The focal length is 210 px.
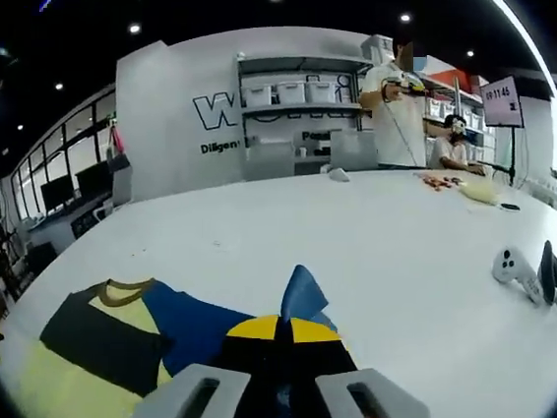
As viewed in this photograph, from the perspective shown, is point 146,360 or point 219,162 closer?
point 146,360

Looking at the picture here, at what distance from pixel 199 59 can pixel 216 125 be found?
0.991 meters

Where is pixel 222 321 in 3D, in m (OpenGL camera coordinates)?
(-0.068, -0.136, -0.221)

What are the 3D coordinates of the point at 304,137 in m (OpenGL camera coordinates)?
(0.330, 0.921, -2.537)

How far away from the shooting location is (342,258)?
0.331m

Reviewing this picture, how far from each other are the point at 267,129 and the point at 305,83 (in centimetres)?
80.5

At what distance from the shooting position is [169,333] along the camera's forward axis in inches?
7.66

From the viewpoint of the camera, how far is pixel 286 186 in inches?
32.22

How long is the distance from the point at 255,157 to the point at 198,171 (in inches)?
40.02

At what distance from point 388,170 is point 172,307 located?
121.6cm

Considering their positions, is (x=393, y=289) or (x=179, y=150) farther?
(x=179, y=150)

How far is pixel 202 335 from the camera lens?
19.6 centimetres

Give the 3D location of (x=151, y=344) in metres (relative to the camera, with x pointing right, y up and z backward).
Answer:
(-0.155, -0.160, -0.175)

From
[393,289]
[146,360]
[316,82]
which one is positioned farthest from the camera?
[316,82]

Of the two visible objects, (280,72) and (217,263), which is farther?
(280,72)

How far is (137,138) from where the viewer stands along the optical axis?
2143mm

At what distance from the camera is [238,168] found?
8.441ft

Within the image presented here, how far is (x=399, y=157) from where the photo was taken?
103.3cm

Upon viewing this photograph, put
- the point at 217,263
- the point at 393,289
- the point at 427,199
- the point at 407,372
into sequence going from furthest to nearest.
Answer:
the point at 427,199 → the point at 217,263 → the point at 393,289 → the point at 407,372

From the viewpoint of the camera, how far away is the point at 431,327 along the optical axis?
166 millimetres

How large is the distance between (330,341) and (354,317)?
0.544ft

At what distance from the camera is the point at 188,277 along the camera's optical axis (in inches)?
12.42

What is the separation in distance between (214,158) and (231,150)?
0.245 m
